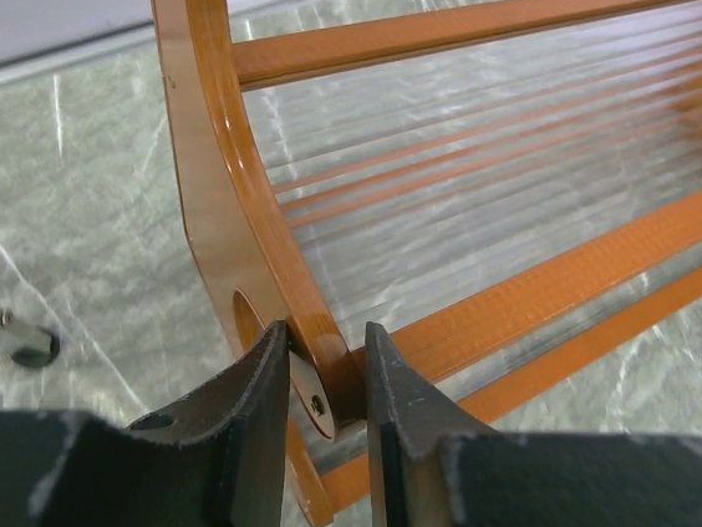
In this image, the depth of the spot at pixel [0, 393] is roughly 10.3 inches.
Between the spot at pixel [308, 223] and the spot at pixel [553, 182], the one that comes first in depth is the spot at pixel [308, 223].
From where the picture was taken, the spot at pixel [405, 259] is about 13.6 inches away.
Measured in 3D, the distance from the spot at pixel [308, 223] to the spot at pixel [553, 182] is 8.4 inches.
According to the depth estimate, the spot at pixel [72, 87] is 13.4 inches from the camera.
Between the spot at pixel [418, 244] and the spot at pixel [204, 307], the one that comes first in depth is the spot at pixel [204, 307].
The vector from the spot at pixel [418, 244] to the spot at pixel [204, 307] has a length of 6.1 inches.
